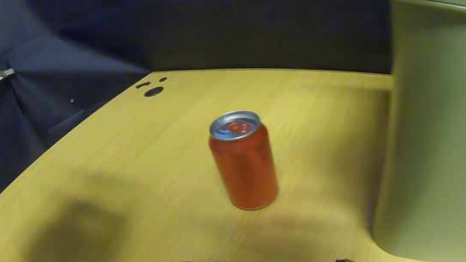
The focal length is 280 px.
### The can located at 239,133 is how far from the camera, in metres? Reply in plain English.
The can located at 239,133 appears at a camera distance of 0.262 metres.

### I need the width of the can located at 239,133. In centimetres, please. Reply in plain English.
The span of the can located at 239,133 from edge to edge is 5.7 centimetres.

